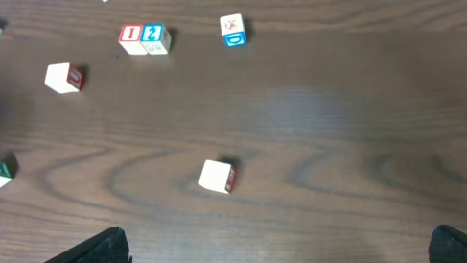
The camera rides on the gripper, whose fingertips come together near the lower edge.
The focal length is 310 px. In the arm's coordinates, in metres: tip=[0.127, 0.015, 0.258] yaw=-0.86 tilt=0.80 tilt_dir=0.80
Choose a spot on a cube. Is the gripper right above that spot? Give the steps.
Cube: pixel (218, 173)
Spot straight below the gripper: (296, 256)
Gap right in the image: about -0.087 m
Gap up in the image: about 0.088 m
Image right, in the arm's axes = (cos(yaw), sin(yaw)) = (cos(-0.86), sin(-0.86)) = (0.652, -0.758)
Image up, in the arm's axes = (-sin(yaw), cos(yaw)) = (0.758, 0.652)
Move = gap right * image right + gap up * image up = -0.087 * (0.652, -0.758) + 0.088 * (0.758, 0.652) = (0.010, 0.123) m
Target = tip + move = (0.127, 0.015) + (0.010, 0.123) = (0.137, 0.138) m
Distance to move = sqrt(0.010^2 + 0.123^2) = 0.123 m
Lined up (within 0.02 m)? 0.123 >= 0.02, so no
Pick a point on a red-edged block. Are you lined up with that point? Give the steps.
Red-edged block: pixel (130, 43)
Spot straight below the gripper: (296, 256)
Gap right in the image: about -0.225 m
Gap up in the image: about 0.273 m
Image right, in the arm's axes = (cos(yaw), sin(yaw)) = (cos(-0.86), sin(-0.86)) = (0.652, -0.758)
Image up, in the arm's axes = (-sin(yaw), cos(yaw)) = (0.758, 0.652)
Move = gap right * image right + gap up * image up = -0.225 * (0.652, -0.758) + 0.273 * (0.758, 0.652) = (0.060, 0.349) m
Target = tip + move = (0.127, 0.015) + (0.060, 0.349) = (0.187, 0.364) m
Distance to move = sqrt(0.060^2 + 0.349^2) = 0.354 m
Lined up (within 0.02 m)? 0.354 >= 0.02, so no
